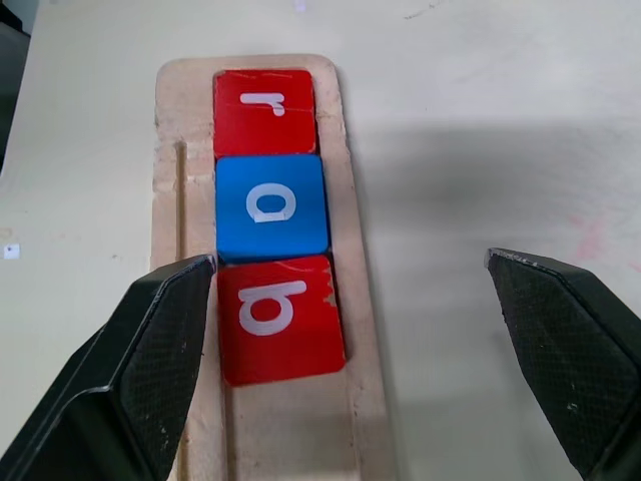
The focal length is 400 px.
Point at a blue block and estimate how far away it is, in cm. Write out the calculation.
Pixel: (270, 195)
Endpoints: (216, 211), (324, 206)
Apparent size = sqrt((324 - 216)^2 + (211 - 206)^2) = 108 px
Physical size ≈ 3.2 cm
Distance from the camera = focal length * physical size / apparent size = 400 * 3.2 / 108 = 11.9 cm
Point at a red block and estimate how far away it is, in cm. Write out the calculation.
Pixel: (281, 333)
Endpoints: (219, 328), (337, 311)
Apparent size = sqrt((337 - 219)^2 + (328 - 311)^2) = 119 px
Physical size ≈ 3.2 cm
Distance from the camera = focal length * physical size / apparent size = 400 * 3.2 / 119 = 10.8 cm
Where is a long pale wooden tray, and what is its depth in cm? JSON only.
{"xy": [318, 426], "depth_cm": 10.4}
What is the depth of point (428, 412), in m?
0.109
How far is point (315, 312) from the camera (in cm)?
10.7
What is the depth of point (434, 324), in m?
0.117
